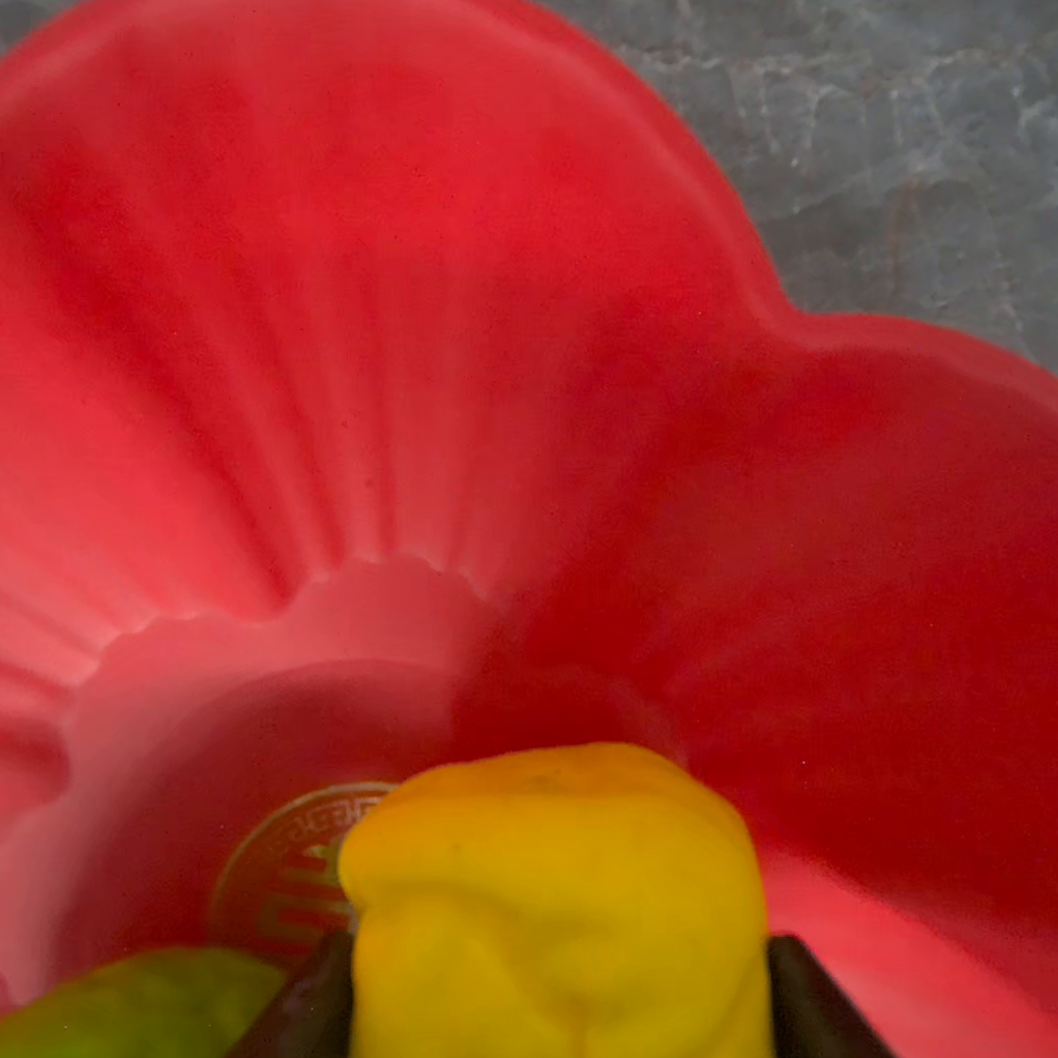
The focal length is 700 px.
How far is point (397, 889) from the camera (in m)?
0.079
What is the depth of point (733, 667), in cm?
11.3
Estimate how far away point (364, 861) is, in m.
0.082
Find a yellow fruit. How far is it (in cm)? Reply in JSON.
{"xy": [561, 966], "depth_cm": 7.3}
